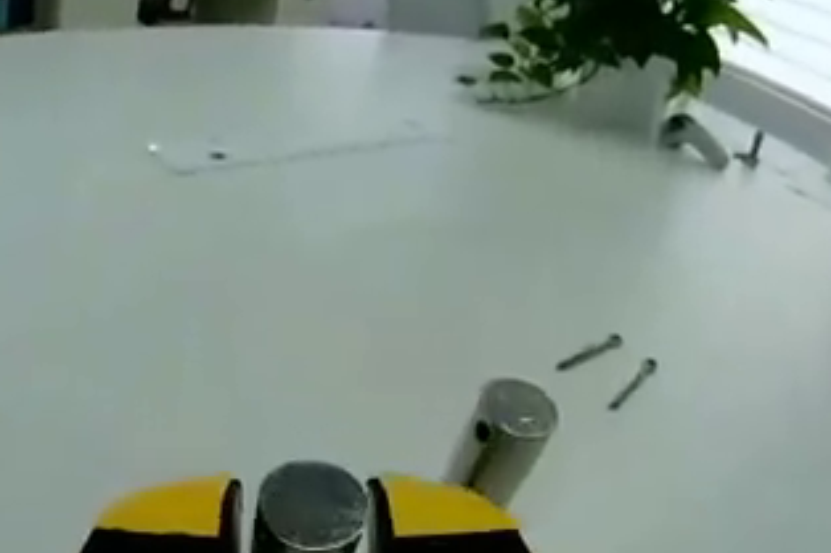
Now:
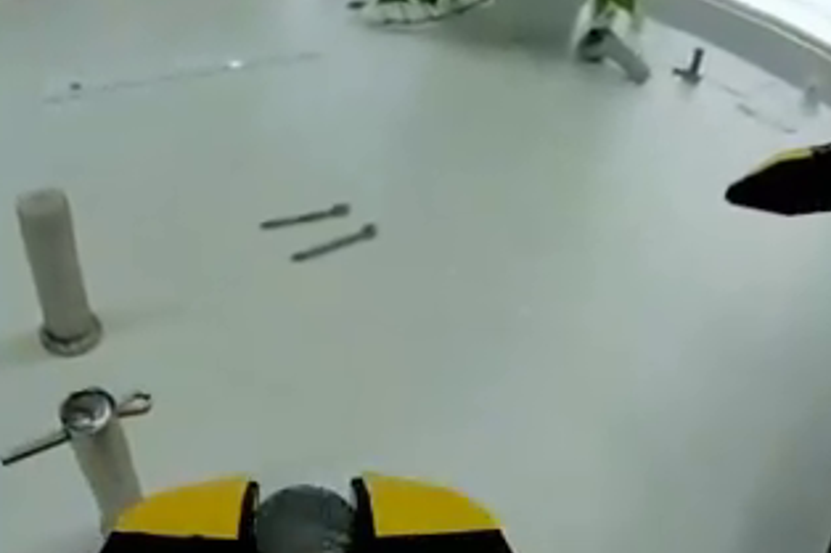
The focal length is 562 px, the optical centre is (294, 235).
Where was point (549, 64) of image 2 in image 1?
[635, 150]
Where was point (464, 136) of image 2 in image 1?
[639, 242]
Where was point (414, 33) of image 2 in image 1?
[516, 113]
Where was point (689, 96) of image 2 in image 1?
[750, 179]
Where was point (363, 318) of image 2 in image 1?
[685, 468]
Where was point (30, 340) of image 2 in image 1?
out of view
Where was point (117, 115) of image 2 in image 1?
[290, 201]
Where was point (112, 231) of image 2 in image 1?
[390, 379]
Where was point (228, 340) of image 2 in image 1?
[596, 518]
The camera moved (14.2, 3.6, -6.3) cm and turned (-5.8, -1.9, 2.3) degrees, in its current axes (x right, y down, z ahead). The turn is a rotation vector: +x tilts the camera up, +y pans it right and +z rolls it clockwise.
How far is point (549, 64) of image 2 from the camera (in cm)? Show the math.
Match in image 1: (635, 150)
Lens distortion: too large to triangulate
Depth ≈ 67.3 cm
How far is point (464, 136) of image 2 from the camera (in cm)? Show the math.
Match in image 1: (639, 242)
Lens distortion: too large to triangulate
Depth ≈ 42.7 cm
